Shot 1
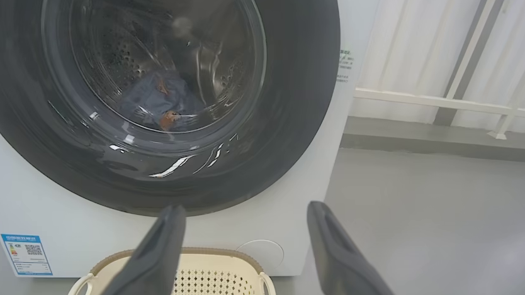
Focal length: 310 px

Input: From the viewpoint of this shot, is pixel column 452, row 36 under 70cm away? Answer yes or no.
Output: no
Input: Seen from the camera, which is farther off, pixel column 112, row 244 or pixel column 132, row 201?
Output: pixel column 112, row 244
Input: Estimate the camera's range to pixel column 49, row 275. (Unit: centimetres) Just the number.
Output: 57.4
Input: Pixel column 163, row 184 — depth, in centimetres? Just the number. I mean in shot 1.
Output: 46.8
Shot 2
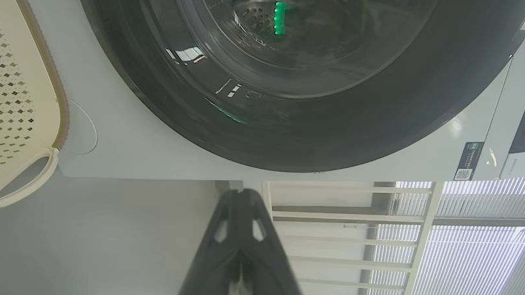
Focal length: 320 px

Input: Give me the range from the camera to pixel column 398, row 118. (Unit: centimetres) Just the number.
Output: 36.8
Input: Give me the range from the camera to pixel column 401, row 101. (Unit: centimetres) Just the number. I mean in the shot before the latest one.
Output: 145.8
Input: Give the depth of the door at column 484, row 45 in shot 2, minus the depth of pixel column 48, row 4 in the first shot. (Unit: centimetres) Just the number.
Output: -5.7
